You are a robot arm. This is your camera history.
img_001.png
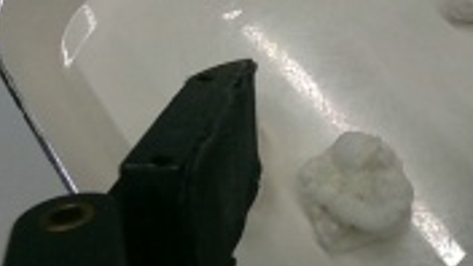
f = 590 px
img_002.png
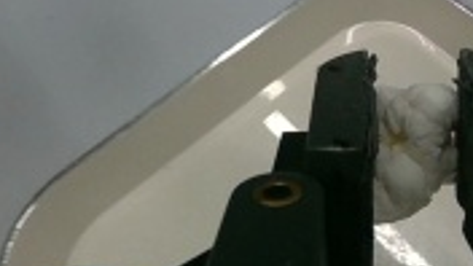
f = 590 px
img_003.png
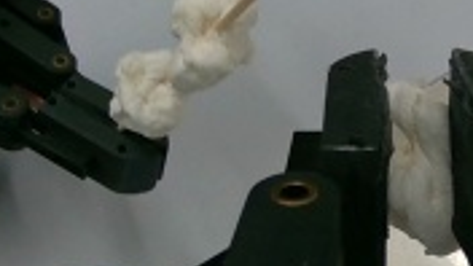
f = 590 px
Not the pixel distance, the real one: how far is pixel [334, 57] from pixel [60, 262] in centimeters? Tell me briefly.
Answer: Approximately 15.0 centimeters.
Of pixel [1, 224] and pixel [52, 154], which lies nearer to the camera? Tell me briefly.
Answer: Pixel [52, 154] is closer to the camera.
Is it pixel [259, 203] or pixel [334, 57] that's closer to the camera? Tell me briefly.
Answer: Pixel [259, 203], I think.
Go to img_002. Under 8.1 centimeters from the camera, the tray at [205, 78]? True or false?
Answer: false
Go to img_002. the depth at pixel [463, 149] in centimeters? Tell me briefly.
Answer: I'd estimate 8.9 centimeters.
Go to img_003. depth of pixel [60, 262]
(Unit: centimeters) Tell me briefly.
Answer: Roughly 27.2 centimeters from the viewpoint.
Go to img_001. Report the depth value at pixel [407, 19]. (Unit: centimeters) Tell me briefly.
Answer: About 14.2 centimeters.
